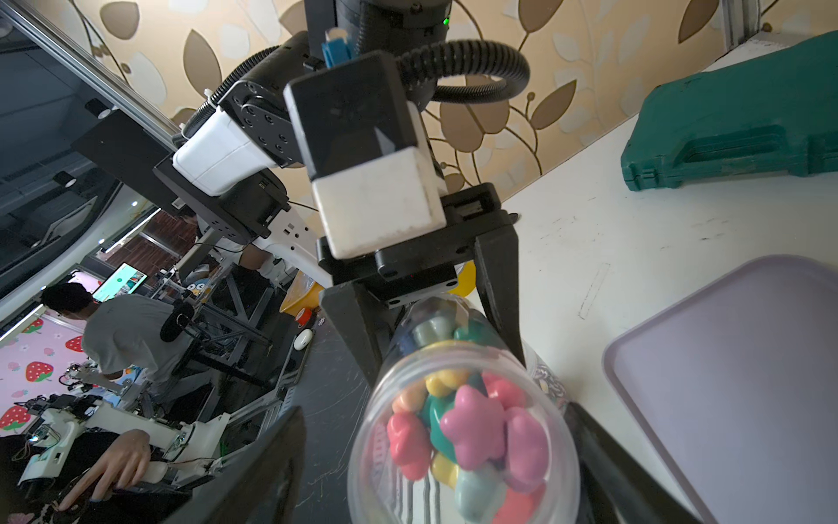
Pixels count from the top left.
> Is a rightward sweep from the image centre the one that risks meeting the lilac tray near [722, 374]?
Yes.
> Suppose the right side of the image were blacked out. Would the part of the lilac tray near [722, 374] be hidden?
Yes.
